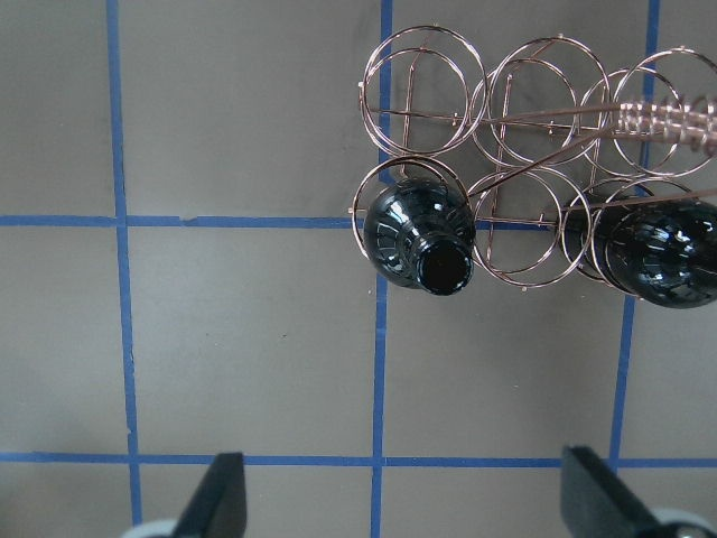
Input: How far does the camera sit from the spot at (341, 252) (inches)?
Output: about 19.1in
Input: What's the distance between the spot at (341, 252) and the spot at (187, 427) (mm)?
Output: about 232mm
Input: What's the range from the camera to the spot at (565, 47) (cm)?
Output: about 46.0cm
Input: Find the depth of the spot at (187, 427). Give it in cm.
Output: about 51.2cm
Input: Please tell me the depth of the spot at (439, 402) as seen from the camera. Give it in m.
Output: about 0.509m
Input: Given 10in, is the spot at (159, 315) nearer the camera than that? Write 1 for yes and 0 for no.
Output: 0
